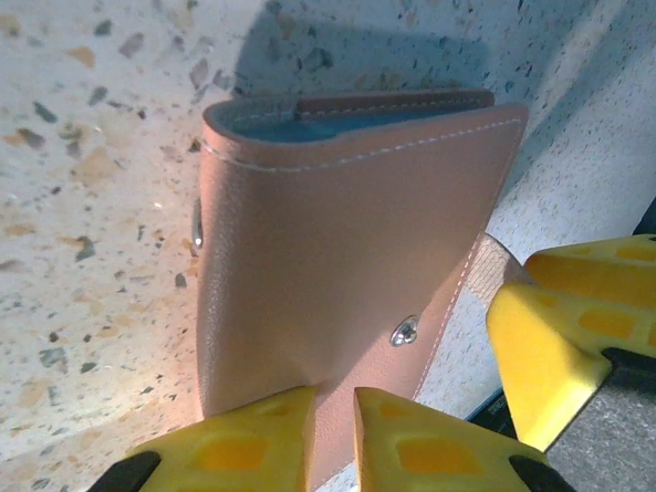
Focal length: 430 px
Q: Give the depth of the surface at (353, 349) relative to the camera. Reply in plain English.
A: The z-distance from the camera to the surface at (353, 349) is 9.6 cm.
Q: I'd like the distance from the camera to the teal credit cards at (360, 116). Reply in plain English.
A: Relative to the camera, the teal credit cards at (360, 116) sits at a depth of 7.7 cm.
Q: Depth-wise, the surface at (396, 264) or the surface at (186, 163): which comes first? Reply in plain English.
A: When the surface at (396, 264) and the surface at (186, 163) are compared by distance to the camera, the closer is the surface at (186, 163).
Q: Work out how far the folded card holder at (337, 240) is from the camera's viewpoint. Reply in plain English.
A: The folded card holder at (337, 240) is at a depth of 7.1 cm.
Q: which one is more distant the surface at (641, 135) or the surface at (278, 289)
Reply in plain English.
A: Comparing the surface at (278, 289) and the surface at (641, 135), the more distant object is the surface at (641, 135).
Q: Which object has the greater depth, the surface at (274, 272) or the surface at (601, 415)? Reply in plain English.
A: Out of the surface at (274, 272) and the surface at (601, 415), the one further from the camera is the surface at (601, 415).
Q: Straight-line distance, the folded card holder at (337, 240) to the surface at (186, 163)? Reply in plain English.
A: The estimated distance from the surface at (186, 163) to the folded card holder at (337, 240) is 2.6 cm.
